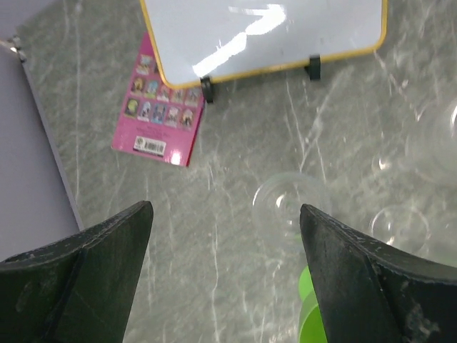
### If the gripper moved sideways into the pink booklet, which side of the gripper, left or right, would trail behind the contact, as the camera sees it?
right

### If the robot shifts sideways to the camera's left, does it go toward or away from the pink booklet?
toward

